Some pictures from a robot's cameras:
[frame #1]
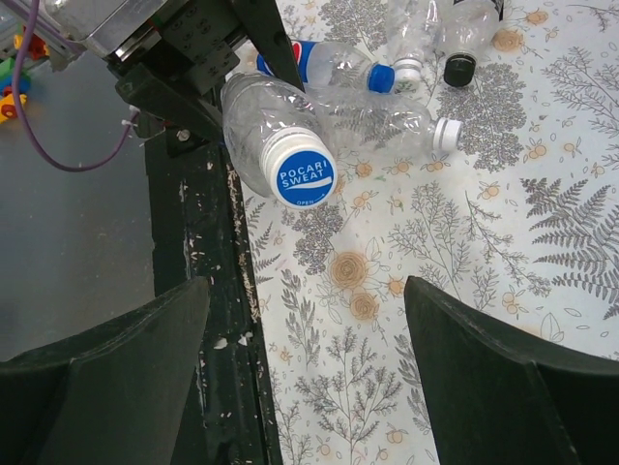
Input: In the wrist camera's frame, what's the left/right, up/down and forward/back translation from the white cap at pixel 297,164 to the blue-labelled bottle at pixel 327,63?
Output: 2.5 cm right, then 17.1 cm up, then 28.3 cm forward
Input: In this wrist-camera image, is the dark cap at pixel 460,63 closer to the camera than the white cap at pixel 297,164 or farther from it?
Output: farther
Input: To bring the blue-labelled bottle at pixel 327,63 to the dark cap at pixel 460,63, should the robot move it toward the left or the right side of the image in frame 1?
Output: right
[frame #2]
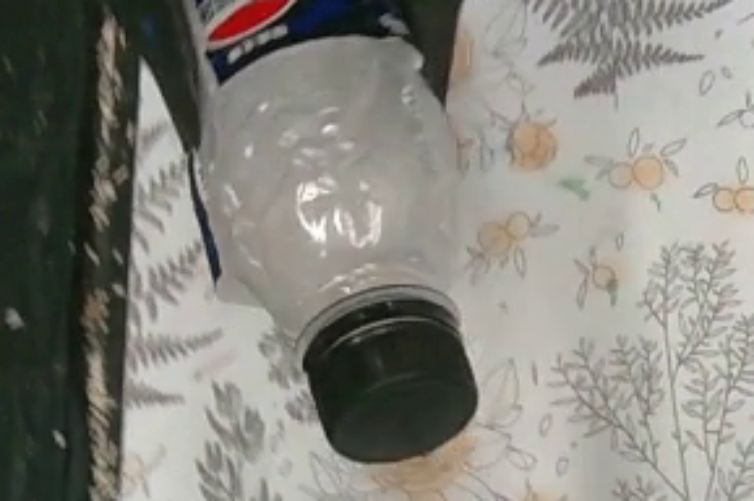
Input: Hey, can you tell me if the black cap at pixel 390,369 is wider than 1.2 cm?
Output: yes
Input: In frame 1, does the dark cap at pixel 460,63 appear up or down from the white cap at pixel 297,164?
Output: up
